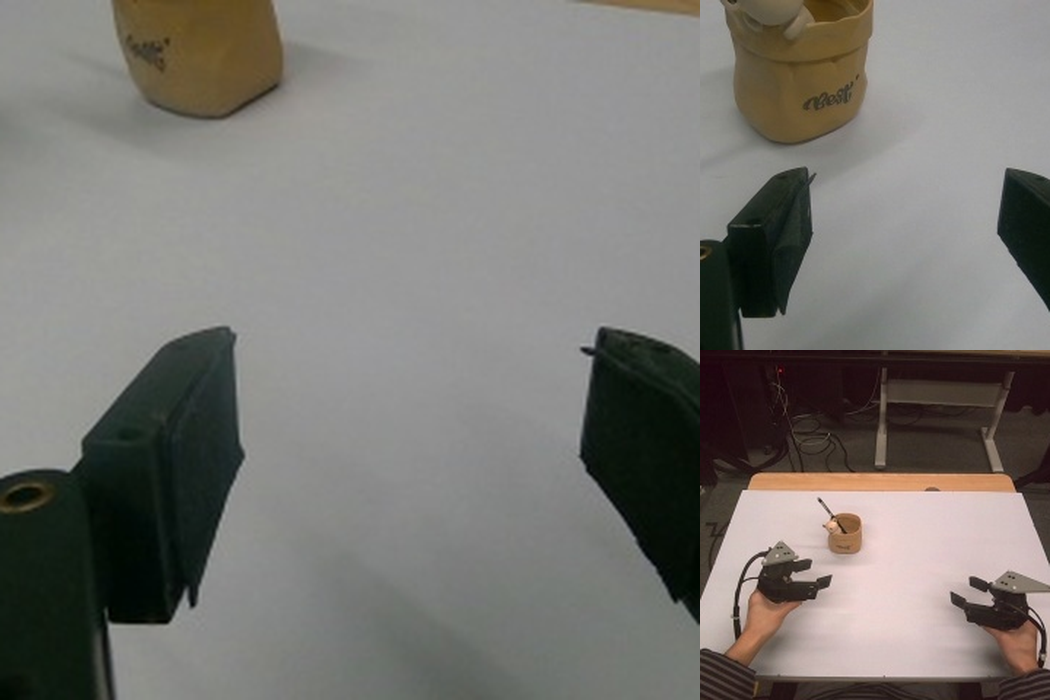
what depth is the holder at column 197, row 53 at
Give it in centimeters. It's about 29.3 cm away.
Is distance camera to the spot at column 447, row 179 smaller than 40 cm? Yes or no? yes
Figure out whether the spot at column 328, row 550 or the spot at column 302, row 368 is nearer the camera. The spot at column 328, row 550 is closer.
